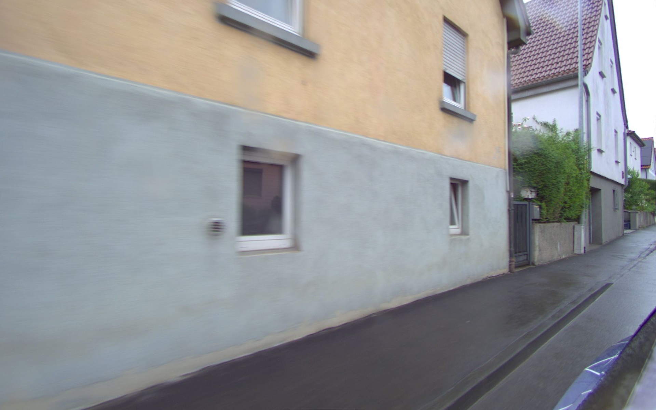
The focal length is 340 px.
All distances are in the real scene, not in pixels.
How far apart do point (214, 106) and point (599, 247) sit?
13616 millimetres

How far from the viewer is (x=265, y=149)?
129 inches

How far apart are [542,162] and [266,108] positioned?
759 cm

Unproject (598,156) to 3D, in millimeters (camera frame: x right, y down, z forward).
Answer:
(9537, -1476, 11756)

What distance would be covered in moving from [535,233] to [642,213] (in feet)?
58.4

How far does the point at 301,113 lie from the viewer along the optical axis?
11.4 feet

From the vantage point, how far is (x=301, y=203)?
11.3 feet

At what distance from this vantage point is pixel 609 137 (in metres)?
13.2

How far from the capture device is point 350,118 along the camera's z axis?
397 centimetres

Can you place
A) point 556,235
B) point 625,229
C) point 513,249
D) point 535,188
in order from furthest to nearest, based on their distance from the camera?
point 625,229 → point 556,235 → point 535,188 → point 513,249

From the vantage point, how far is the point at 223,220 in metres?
2.83

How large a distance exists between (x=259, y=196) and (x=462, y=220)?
4.01 m

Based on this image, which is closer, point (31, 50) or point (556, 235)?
point (31, 50)

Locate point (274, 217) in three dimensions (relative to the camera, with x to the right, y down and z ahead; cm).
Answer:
(-50, 16, 344)

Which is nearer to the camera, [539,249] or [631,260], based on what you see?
[539,249]

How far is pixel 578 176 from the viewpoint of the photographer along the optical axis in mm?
9553

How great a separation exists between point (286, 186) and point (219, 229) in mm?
927

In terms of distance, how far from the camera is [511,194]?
6.95 metres

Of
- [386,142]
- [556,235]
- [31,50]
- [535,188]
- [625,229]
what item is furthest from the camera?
[625,229]

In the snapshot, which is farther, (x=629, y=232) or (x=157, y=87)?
(x=629, y=232)

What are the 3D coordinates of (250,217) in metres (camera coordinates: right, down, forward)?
(-0.69, 0.15, 3.21)

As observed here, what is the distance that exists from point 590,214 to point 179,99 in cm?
1322

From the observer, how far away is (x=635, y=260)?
9169mm
